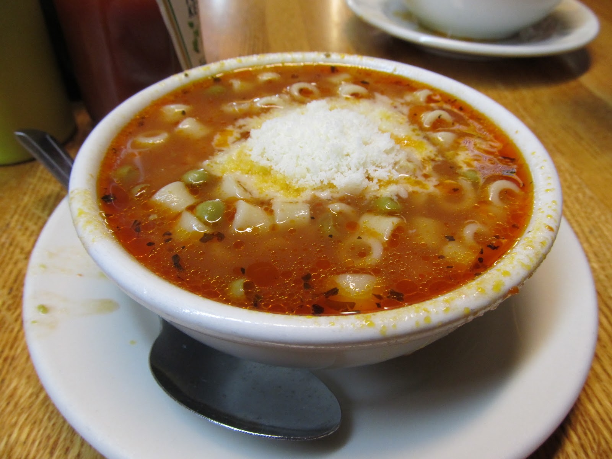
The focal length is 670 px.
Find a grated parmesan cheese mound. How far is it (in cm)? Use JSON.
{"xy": [326, 149], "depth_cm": 22.4}
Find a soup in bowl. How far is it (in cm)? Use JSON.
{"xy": [315, 207], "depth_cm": 21.8}
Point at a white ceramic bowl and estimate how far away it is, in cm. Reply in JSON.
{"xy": [315, 332], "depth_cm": 16.6}
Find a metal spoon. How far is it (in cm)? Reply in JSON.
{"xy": [218, 369], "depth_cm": 20.3}
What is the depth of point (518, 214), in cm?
20.9
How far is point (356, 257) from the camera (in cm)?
19.8
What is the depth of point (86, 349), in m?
0.201
